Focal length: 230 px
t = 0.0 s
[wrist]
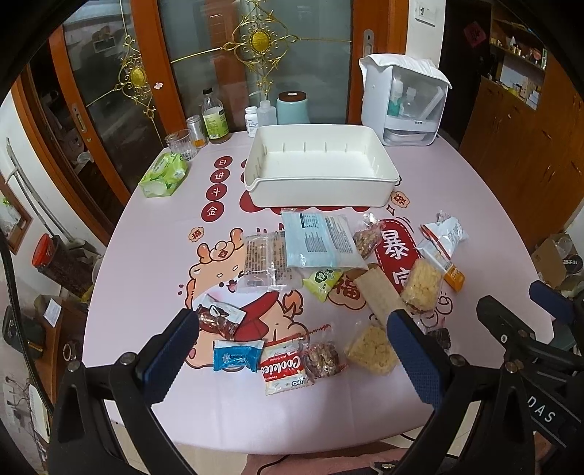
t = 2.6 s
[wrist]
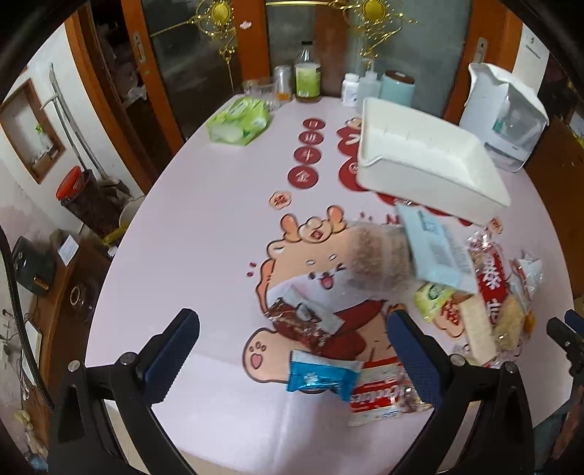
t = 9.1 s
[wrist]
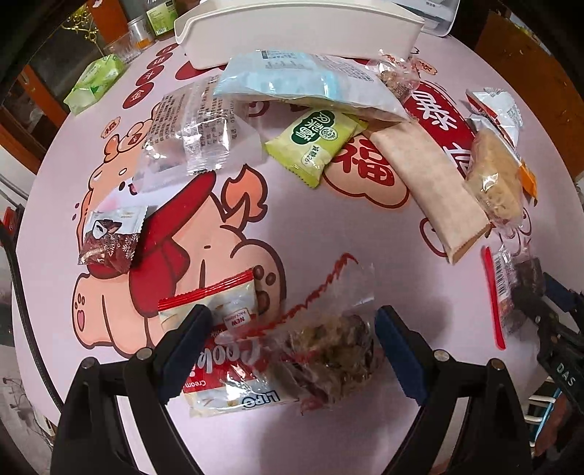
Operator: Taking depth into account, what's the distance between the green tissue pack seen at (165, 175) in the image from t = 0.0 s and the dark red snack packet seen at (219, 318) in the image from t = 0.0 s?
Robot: Going straight from the green tissue pack seen at (165, 175) in the image from t = 0.0 s to the dark red snack packet seen at (219, 318) in the image from t = 0.0 s covers 439 mm.
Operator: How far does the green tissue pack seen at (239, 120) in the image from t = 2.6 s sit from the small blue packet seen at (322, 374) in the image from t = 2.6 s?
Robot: The 3D distance between the small blue packet seen at (322, 374) in the image from t = 2.6 s and the green tissue pack seen at (239, 120) in the image from t = 2.6 s comes to 500 mm.
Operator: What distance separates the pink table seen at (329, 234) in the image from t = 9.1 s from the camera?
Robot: The depth at the pink table seen at (329, 234) in the image from t = 9.1 s is 142 mm.
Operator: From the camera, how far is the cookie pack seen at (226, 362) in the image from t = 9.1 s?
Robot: The cookie pack seen at (226, 362) in the image from t = 9.1 s has a depth from the camera of 106 mm.
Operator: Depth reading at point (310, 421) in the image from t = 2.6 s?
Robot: The distance between the lens and point (310, 421) in the image from t = 2.6 s is 206 mm.
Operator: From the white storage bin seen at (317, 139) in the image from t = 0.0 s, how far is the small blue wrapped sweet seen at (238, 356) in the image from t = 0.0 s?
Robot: The Euclidean distance from the white storage bin seen at (317, 139) in the image from t = 0.0 s to the small blue wrapped sweet seen at (238, 356) in the image from t = 0.0 s measures 559 mm.
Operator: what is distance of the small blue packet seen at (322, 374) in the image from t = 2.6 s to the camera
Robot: The z-distance from the camera to the small blue packet seen at (322, 374) in the image from t = 2.6 s is 217 mm.
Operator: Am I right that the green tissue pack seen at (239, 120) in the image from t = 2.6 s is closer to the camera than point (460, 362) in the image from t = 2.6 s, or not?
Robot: No
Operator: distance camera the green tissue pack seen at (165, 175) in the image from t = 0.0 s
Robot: Relative to the camera, the green tissue pack seen at (165, 175) in the image from t = 0.0 s sits at a depth of 532 mm.
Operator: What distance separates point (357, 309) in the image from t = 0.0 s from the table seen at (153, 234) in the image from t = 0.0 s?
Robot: The table seen at (153, 234) in the image from t = 0.0 s lies at a distance from point (357, 309) in the image from t = 0.0 s of about 469 mm.
